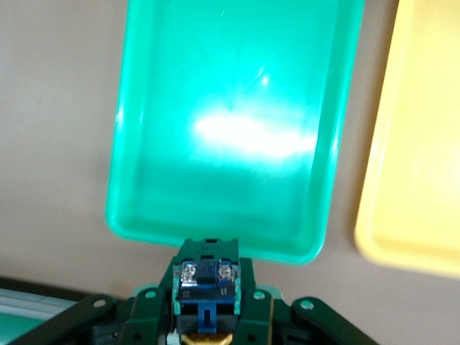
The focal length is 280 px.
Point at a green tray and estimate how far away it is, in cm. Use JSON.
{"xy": [235, 85], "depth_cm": 32.6}
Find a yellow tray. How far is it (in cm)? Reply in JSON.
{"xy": [407, 224], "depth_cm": 32.9}
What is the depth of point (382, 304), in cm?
34.0
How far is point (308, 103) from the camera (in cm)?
32.5
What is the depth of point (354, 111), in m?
0.324
